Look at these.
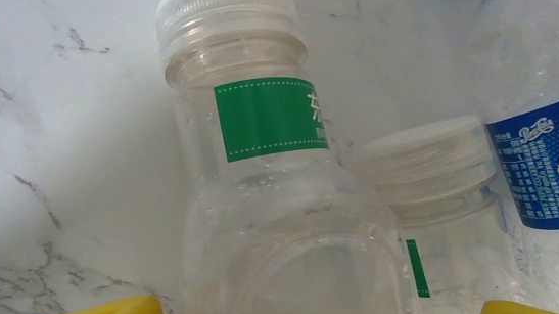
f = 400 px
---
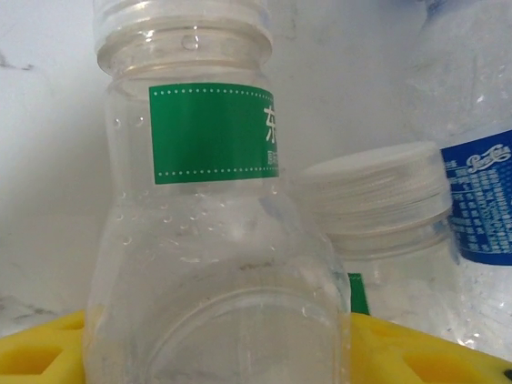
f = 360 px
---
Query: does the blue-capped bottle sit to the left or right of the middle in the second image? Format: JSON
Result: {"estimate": "right"}
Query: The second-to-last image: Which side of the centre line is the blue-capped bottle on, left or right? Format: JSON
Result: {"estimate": "right"}
